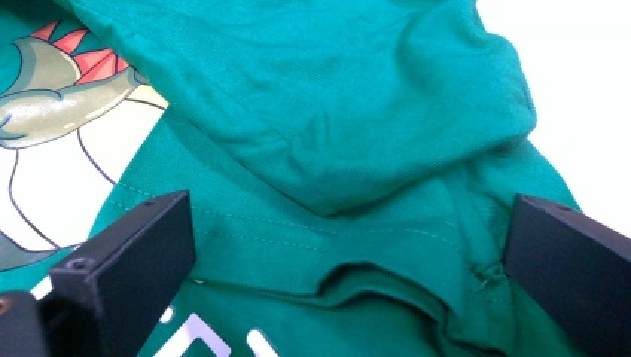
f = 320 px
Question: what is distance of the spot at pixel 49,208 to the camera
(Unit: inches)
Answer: 4.2 in

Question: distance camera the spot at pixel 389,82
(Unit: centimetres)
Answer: 9.7 cm

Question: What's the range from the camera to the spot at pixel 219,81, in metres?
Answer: 0.105 m

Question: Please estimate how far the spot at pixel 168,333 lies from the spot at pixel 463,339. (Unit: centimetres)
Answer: 6.8 cm

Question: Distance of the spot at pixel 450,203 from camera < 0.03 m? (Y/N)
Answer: N

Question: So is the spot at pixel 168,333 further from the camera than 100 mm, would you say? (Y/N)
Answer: N

